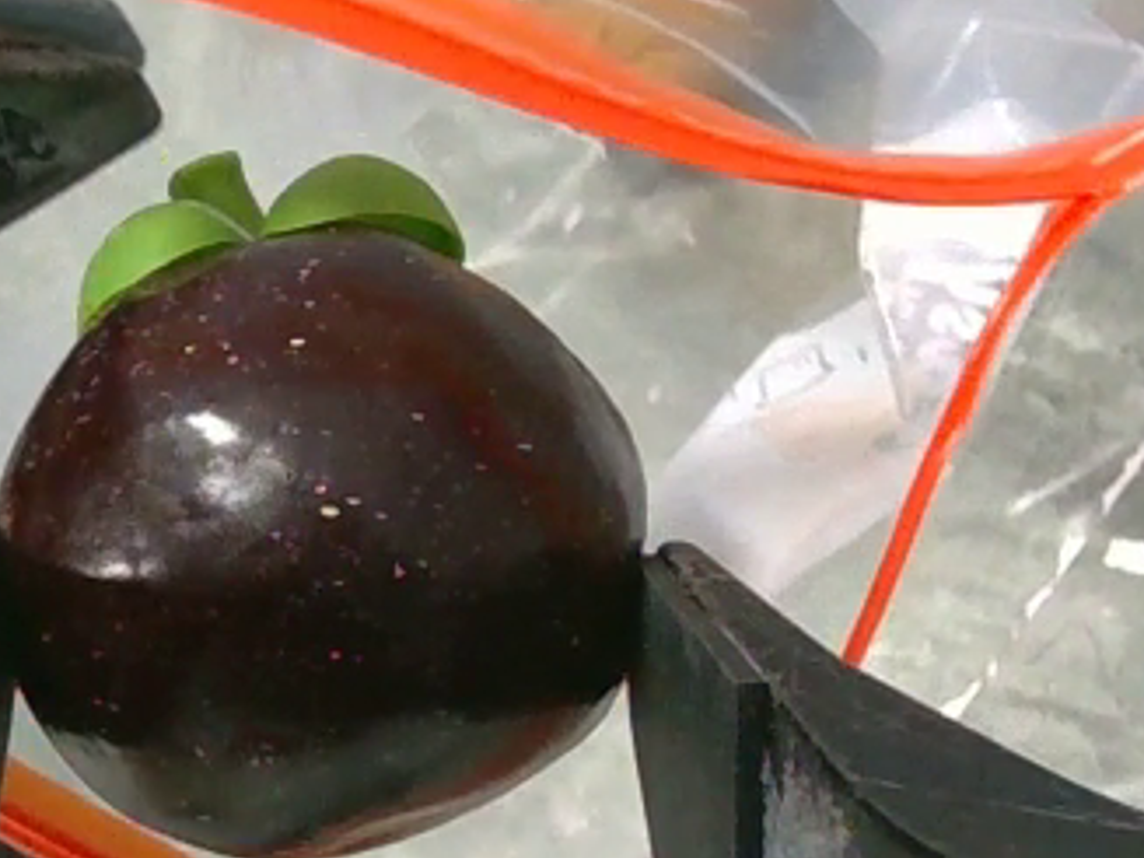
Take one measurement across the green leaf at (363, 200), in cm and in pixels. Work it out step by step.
True size ≈ 1.7 cm
Edges: (283, 189), (449, 213)
Size in pixels = √((449 - 283)² + (213 - 189)²) = 168 px
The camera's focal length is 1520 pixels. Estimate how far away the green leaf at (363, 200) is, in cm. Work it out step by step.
Distance = focal length · true size / size in pixels = 1520 · 1.7 / 168 = 15.4 cm
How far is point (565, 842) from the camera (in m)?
0.344
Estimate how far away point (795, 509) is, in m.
0.315
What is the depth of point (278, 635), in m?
0.124
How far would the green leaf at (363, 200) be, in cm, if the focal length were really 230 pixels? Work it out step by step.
Distance = focal length · true size / size in pixels = 230 · 1.7 / 168 = 2.3 cm
